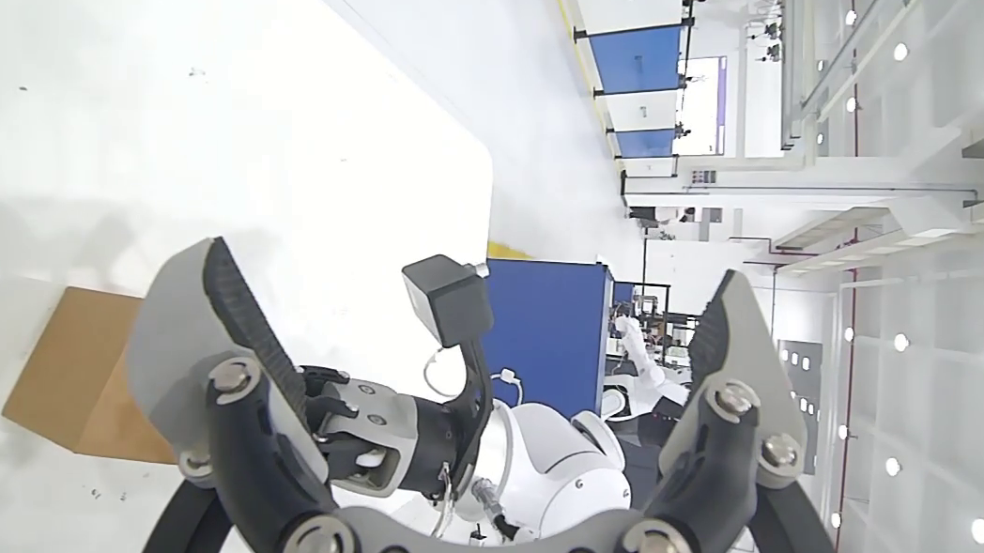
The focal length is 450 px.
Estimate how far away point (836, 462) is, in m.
6.805
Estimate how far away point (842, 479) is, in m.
6.729
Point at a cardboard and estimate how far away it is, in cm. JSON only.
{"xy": [70, 394], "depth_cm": 22.3}
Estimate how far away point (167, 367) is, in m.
0.075
